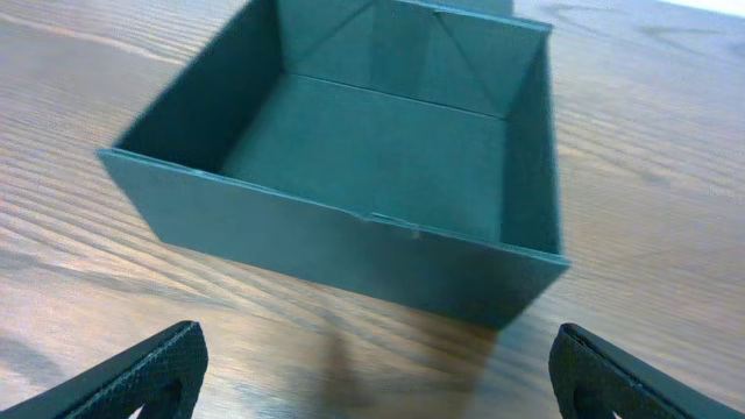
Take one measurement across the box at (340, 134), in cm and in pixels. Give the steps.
Physical size ≈ 19.7 cm
Edge pixels: (162, 95), (555, 183)
Apparent size = sqrt((555 - 162)^2 + (183 - 95)^2) = 403 px
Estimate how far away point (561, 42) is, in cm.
39.3
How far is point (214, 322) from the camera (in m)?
0.200
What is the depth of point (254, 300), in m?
0.208
